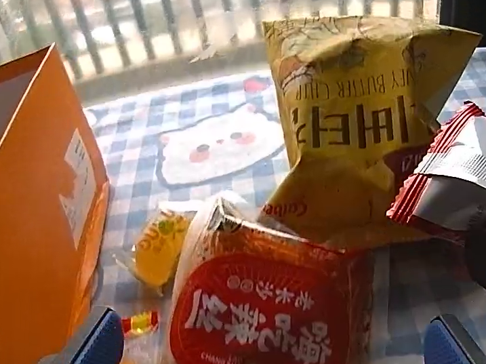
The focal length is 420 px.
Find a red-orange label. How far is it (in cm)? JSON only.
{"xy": [258, 328], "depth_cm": 17.7}
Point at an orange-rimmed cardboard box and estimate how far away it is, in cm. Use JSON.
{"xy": [9, 133], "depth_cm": 15.5}
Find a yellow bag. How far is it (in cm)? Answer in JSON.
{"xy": [363, 89], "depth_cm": 21.6}
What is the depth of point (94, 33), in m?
0.529
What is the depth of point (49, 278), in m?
0.175
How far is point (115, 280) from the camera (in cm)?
23.7
